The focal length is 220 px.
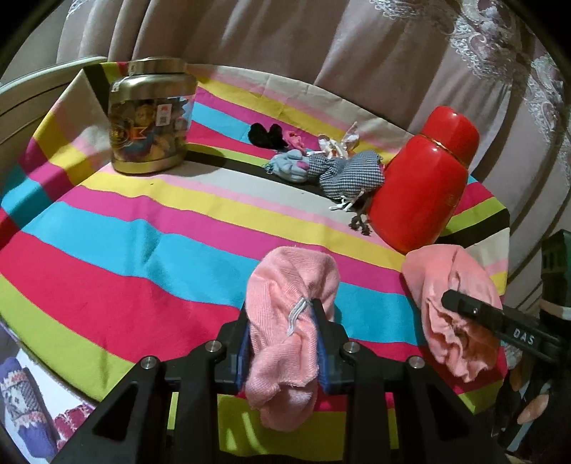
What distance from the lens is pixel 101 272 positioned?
14.5 centimetres

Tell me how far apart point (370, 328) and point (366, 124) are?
507 millimetres

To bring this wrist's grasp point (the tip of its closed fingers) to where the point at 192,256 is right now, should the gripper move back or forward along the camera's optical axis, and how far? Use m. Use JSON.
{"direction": "forward", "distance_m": 0.058}

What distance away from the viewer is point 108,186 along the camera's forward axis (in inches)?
8.76

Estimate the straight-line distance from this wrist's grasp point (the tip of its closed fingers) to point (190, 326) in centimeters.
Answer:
7.2

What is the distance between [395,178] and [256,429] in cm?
33.6

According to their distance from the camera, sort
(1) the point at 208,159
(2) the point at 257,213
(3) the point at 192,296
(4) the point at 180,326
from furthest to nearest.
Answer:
(1) the point at 208,159, (2) the point at 257,213, (3) the point at 192,296, (4) the point at 180,326

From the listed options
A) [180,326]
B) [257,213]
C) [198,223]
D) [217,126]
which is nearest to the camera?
[180,326]

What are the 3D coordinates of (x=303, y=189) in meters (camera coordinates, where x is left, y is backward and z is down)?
(-0.036, -0.347, -0.092)

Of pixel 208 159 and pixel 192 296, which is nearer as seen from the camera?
pixel 192 296

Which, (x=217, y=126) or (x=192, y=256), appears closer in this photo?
(x=192, y=256)

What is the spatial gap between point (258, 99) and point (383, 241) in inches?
16.89

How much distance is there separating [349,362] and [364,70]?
594mm

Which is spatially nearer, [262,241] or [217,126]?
[262,241]

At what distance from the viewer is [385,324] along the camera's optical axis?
197 mm

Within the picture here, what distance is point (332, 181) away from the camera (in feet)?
1.100

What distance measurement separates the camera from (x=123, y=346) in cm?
11.4

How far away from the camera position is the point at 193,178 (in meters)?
0.282

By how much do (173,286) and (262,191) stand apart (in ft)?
0.623

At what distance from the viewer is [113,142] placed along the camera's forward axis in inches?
8.54

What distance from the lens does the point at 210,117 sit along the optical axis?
16.47 inches

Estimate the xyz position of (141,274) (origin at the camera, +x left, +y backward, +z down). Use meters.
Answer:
(0.118, -0.158, 0.024)

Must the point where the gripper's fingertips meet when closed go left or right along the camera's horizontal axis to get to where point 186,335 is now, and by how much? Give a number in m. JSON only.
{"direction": "left", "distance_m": 0.068}

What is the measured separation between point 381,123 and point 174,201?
53.0cm

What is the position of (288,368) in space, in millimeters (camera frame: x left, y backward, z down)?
(-3, -87, 54)

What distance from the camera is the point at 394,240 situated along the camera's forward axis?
297 mm

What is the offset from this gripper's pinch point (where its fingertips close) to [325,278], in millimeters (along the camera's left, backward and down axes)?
(-28, -7, -14)
